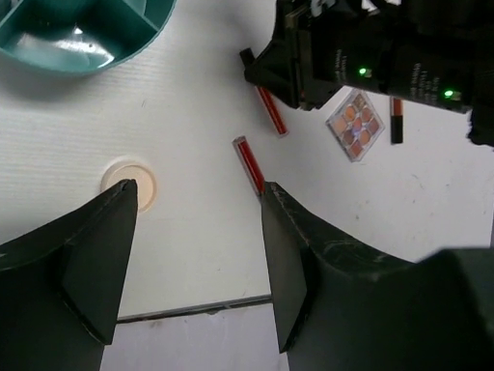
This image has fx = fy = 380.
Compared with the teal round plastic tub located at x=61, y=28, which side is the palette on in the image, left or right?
right

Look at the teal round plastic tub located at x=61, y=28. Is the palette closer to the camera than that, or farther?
farther

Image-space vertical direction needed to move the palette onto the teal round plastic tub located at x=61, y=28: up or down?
up

